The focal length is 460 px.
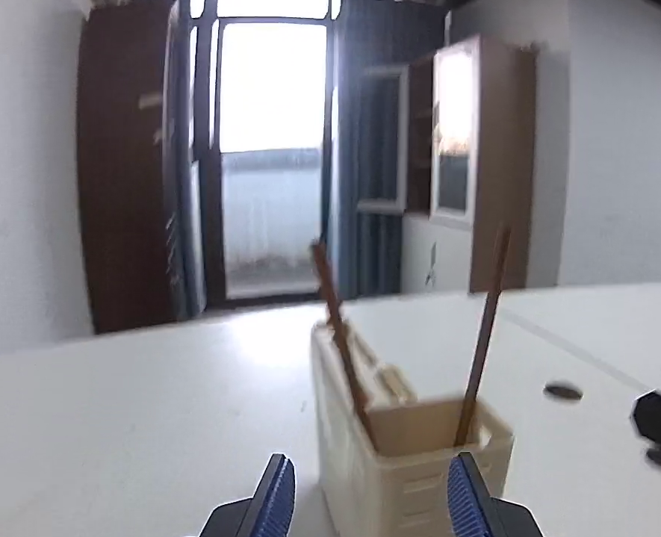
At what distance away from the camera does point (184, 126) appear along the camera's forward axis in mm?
2774

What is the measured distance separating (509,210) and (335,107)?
135.7cm

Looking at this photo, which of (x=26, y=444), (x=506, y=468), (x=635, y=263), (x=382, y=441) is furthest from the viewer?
(x=635, y=263)

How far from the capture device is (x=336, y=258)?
3129 millimetres

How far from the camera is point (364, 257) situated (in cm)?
314.6

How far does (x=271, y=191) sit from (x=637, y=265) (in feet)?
7.898

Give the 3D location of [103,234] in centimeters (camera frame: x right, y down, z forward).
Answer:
(-104.6, -19.4, 193.9)

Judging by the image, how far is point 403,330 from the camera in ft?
2.502

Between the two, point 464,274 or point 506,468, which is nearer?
point 506,468

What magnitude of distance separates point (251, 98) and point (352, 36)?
79.7cm

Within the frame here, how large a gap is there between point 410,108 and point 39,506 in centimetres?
283.6

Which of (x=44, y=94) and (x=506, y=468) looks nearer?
(x=506, y=468)

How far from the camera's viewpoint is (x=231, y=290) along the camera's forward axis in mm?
3256

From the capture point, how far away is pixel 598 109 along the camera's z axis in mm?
1963

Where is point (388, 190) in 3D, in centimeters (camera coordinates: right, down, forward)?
(38.4, -53.6, 305.8)

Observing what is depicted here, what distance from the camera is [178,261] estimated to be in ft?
7.920

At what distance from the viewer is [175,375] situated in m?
0.616

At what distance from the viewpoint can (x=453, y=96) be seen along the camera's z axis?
229.5 cm

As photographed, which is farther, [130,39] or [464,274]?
[464,274]

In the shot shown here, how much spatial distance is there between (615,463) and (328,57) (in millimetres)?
3092

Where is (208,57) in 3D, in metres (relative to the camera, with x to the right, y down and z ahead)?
(-0.830, -1.454, 2.807)

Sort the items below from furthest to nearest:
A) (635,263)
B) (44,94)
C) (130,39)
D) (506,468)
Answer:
(635,263)
(130,39)
(44,94)
(506,468)

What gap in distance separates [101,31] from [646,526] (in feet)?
7.839
